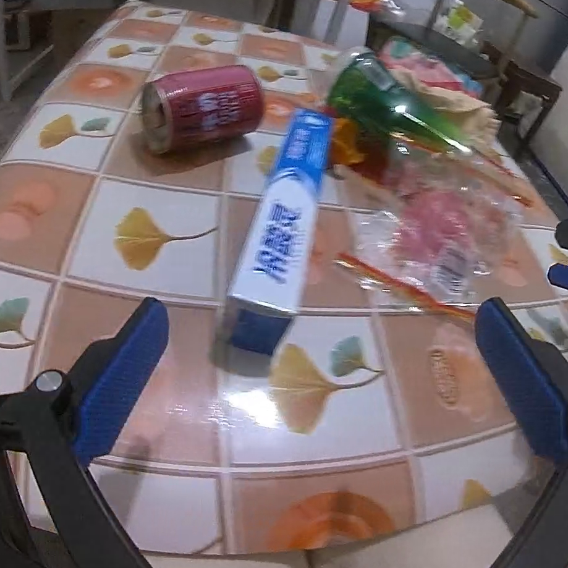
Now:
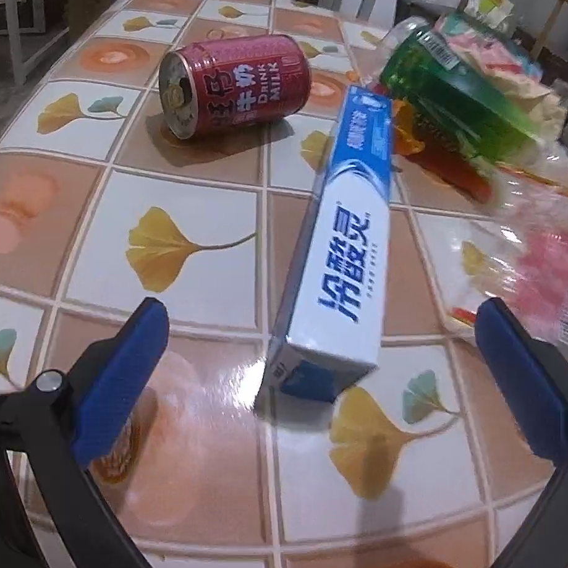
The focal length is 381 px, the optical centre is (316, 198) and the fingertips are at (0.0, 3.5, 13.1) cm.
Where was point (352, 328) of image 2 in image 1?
[277, 287]
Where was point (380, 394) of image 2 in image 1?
[312, 351]
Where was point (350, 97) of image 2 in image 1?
[296, 118]
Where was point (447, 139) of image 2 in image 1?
[385, 151]
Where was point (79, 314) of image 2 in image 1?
[79, 286]
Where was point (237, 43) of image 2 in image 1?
[203, 74]
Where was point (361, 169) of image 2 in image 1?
[297, 175]
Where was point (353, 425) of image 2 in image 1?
[289, 374]
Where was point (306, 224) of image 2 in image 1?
[254, 219]
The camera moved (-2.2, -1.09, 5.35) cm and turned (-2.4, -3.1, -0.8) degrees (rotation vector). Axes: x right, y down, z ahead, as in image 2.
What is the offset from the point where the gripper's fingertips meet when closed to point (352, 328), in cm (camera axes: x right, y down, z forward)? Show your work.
In image 1: (277, 287)
Lens distortion: small
With the camera's turn undone = (277, 287) rotated by (2.4, 3.1, 0.8) degrees = (297, 270)
Parallax in y = 270 - 328 = -58 px
Pixels from centre = 270 - 198 = 72 px
Depth = (focal length × move down - pixels from centre × move ahead) / parallax = (381 × (-1.09) - 72 × 5.35) / (-58) = (-415.29 - 385.2) / (-58) = -800.49 / (-58) = 13.8 cm
Right of the camera ≈ 1.4 cm
Down from the camera ≈ 4.9 cm
From the fingertips = (right, down, depth) - fingertips = (1.4, 4.9, 13.8) - (0.0, 3.5, 13.1) = (1.4, 1.4, 0.7) cm
Between the fingers? maybe
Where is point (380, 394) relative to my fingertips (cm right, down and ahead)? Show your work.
In image 1: (312, 351)
Lens distortion: too large to triangulate
Depth by eye ≈ 15.9 cm
Right of the camera ≈ 3.0 cm
Down from the camera ≈ 9.1 cm
From the fingertips = (right, down, depth) - fingertips = (3.0, 9.1, 15.9) - (0.0, 3.5, 13.1) = (3.0, 5.6, 2.8) cm
Between the fingers? no
